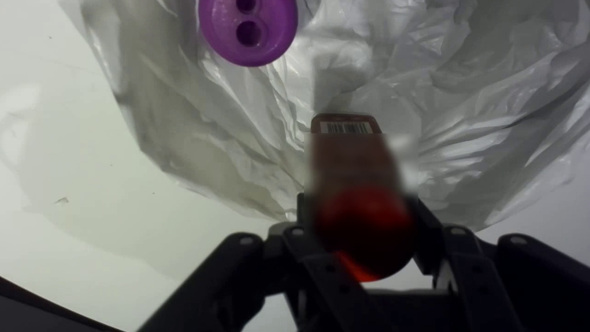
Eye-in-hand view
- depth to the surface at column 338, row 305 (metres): 0.081
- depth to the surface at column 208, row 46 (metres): 0.195
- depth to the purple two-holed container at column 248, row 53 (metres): 0.158
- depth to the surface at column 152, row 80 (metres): 0.157
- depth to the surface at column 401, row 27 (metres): 0.196
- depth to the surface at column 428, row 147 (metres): 0.238
